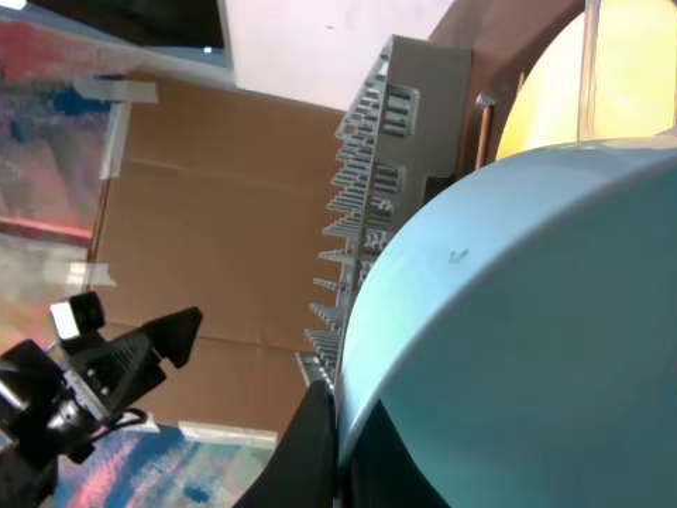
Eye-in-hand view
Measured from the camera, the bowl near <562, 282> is 0.115 metres away.
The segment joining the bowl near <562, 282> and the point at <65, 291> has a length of 1.145 metres.
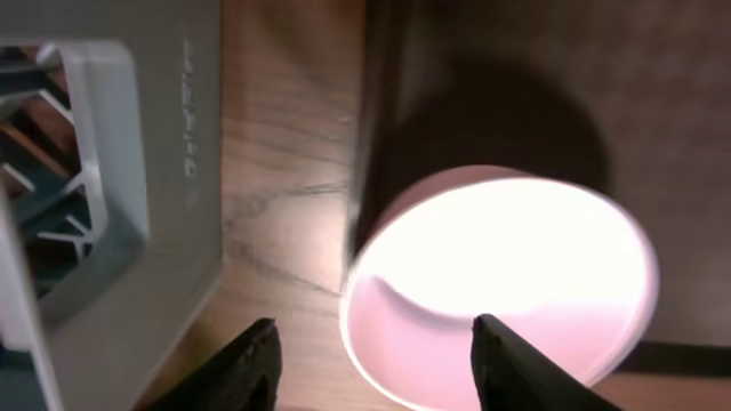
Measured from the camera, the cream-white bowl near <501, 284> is 0.192 metres away.
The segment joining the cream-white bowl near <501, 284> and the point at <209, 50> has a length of 0.172 metres.
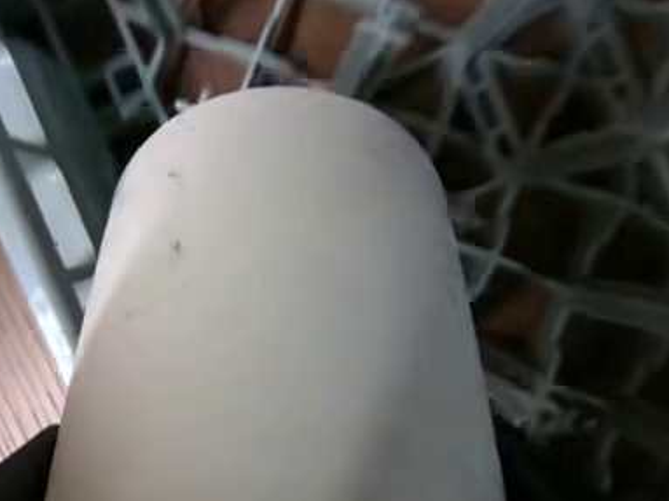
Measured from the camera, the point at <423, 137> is 0.232 metres away.
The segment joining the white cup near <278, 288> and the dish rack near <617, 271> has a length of 0.207 metres.
